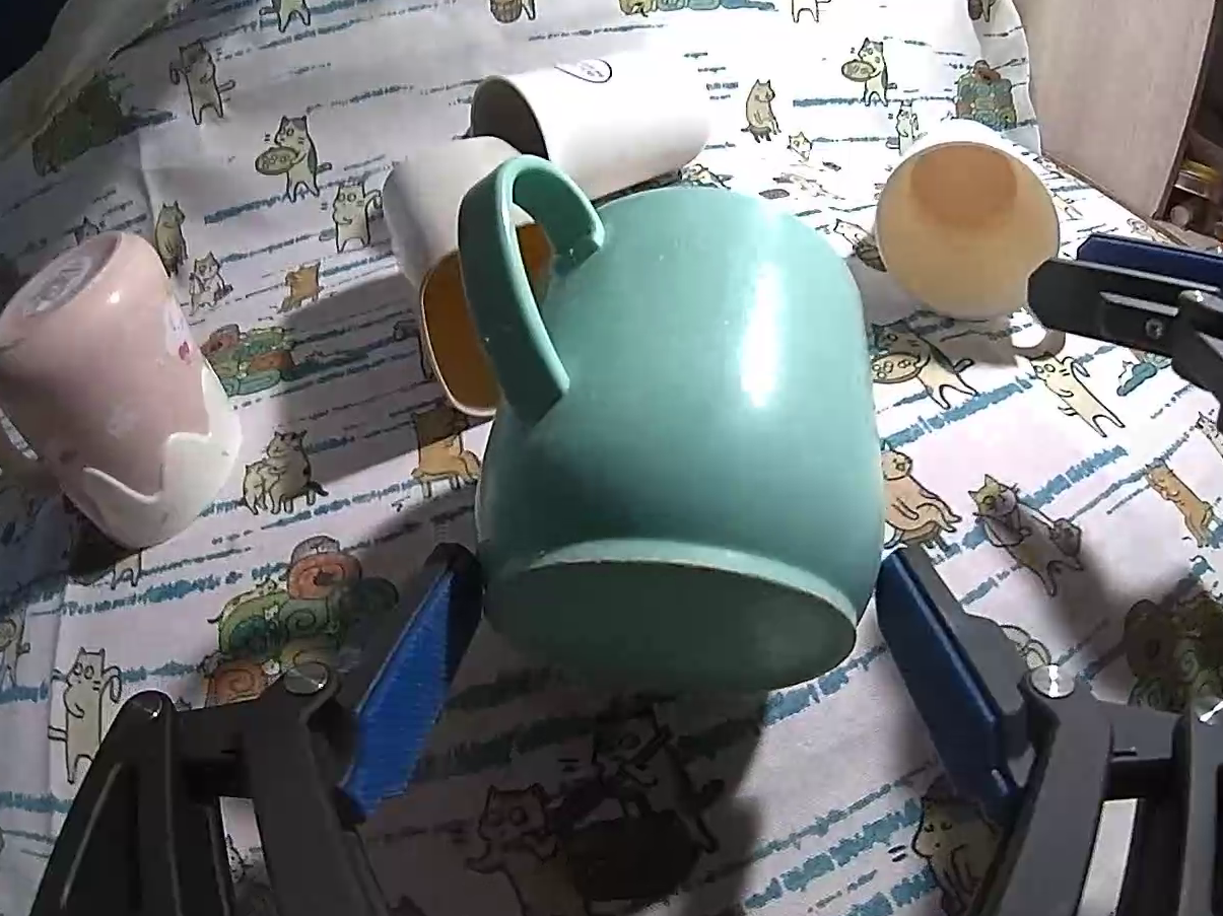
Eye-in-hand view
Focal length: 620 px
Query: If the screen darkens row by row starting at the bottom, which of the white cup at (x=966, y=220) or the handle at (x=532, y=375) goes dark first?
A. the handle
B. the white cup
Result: A
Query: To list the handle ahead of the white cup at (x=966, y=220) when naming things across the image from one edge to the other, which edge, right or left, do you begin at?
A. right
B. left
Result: B
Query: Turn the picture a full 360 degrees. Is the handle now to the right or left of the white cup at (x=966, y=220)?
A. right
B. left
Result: B
